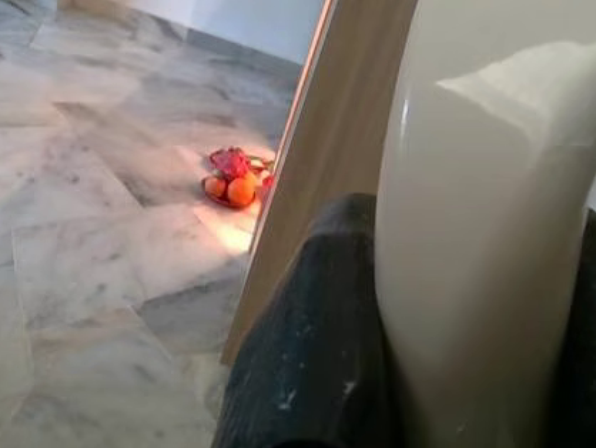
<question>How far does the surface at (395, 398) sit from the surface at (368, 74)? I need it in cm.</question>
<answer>82.8 cm</answer>
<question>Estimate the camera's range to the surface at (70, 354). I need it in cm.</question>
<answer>107.3 cm</answer>
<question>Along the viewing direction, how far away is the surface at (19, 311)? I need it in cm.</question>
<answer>112.4 cm</answer>
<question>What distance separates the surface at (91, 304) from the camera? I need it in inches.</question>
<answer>46.8 in</answer>
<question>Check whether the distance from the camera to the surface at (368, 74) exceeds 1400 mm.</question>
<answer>no</answer>
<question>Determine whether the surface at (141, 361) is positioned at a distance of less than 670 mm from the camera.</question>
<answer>no</answer>
